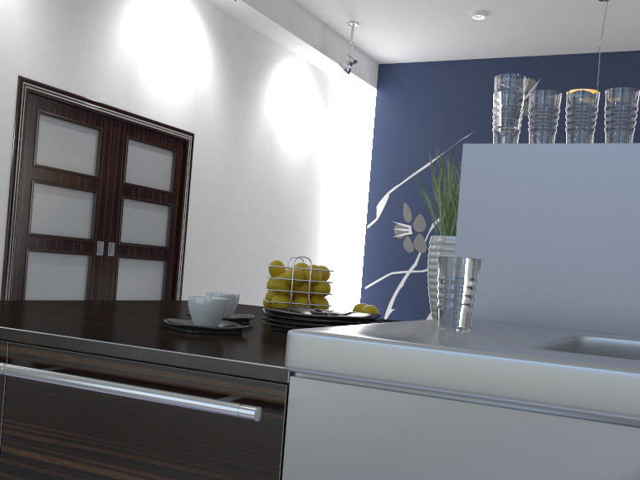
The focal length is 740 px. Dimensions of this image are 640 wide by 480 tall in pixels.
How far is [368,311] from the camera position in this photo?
206cm

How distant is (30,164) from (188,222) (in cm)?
163

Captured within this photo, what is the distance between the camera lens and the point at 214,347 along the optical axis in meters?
1.19

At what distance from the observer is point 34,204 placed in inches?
195

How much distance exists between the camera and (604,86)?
760cm

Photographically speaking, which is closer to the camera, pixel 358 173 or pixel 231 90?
pixel 231 90

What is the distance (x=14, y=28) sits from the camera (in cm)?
472

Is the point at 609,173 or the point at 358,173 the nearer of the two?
the point at 609,173

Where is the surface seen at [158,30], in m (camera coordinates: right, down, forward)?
(-1.25, -1.62, 5.86)

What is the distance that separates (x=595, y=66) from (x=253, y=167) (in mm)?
3741

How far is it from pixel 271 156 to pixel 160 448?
6.41 m

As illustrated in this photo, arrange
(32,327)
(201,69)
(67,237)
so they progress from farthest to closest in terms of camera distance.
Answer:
(201,69) > (67,237) > (32,327)

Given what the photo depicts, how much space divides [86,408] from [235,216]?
576cm

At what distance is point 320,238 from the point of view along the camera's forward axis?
27.6 ft

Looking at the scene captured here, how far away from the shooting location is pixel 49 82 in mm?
4965

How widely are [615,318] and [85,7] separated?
4681 mm

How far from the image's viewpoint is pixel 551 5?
6.52 meters

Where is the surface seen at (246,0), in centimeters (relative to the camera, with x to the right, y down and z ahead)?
(-62, -202, 636)

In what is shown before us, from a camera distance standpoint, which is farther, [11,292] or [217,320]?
[11,292]

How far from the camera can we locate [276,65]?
7392mm

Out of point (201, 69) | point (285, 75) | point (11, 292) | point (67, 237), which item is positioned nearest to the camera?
point (11, 292)

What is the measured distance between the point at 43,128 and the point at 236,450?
174 inches

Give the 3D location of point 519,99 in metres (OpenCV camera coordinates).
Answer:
(0.44, -0.31, 1.62)
